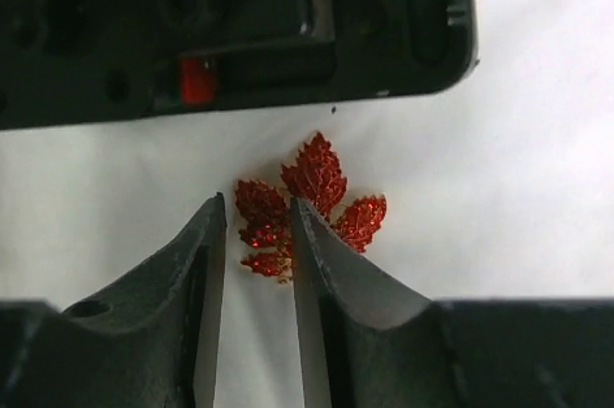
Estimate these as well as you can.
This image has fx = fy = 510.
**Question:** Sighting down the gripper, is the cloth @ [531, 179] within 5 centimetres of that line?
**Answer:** No

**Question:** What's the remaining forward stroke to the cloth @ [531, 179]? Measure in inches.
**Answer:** 0.7 inches

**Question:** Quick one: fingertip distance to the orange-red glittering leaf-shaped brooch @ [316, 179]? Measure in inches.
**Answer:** 0.9 inches

